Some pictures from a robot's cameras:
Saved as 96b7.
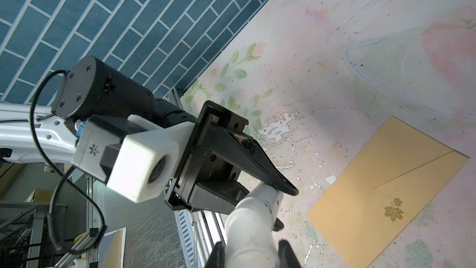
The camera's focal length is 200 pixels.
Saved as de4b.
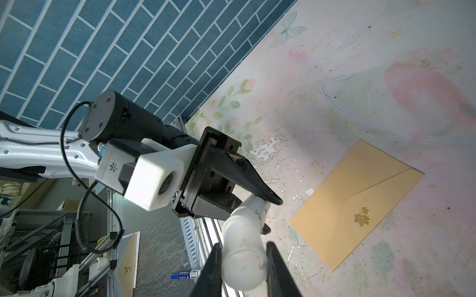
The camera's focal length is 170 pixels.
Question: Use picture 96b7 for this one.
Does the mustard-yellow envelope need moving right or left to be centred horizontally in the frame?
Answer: left

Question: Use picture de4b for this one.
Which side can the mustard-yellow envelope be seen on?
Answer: right

